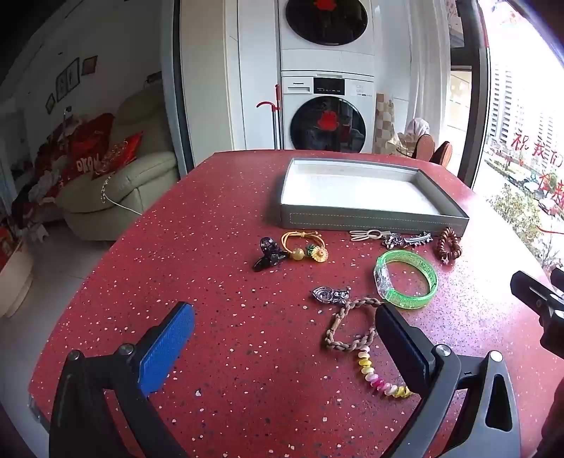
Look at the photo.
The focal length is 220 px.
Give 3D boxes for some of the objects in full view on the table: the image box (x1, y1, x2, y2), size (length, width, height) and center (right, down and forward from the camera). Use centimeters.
black hair claw clip: [253, 237, 289, 272], [3.6, 2.0, 2.4], [-1.2, 2.8, 23.3] cm

